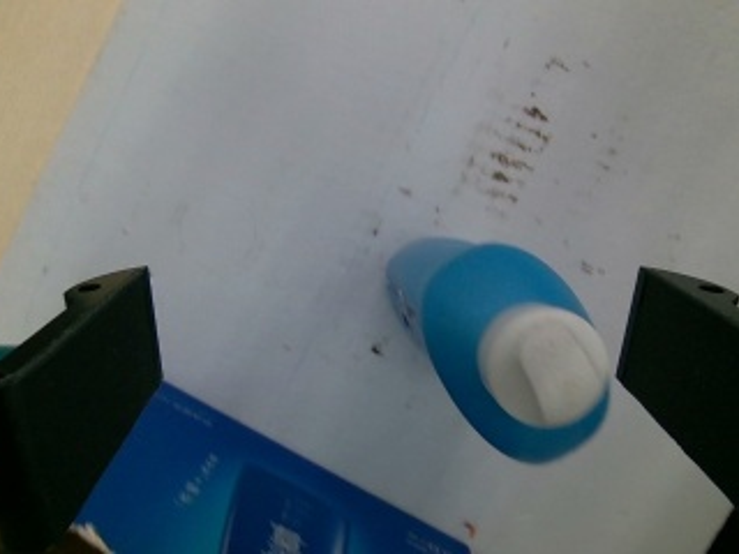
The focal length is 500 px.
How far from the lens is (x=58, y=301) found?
319mm

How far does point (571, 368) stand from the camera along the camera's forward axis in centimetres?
13.3

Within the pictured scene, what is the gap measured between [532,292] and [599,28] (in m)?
0.252

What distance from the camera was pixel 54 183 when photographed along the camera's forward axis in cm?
31.3

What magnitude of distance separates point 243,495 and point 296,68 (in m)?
0.251

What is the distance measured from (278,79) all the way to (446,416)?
24.3cm

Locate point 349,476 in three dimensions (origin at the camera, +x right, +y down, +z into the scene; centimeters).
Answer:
(-1.3, 13.3, 33.2)

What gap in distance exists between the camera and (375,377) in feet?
1.079

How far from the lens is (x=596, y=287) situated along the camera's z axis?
329 millimetres

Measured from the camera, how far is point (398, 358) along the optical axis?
0.329m

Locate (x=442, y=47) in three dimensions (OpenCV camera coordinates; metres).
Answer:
(0.045, -0.144, 0.316)

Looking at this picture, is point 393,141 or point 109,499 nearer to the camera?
point 109,499

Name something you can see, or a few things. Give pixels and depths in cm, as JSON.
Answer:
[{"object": "blue bottle", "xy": [499, 347], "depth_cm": 13.9}]

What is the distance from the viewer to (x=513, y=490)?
1.104ft

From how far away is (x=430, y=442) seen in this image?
0.333 meters

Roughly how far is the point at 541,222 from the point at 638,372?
233 millimetres

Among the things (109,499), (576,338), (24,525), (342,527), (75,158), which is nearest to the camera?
(24,525)
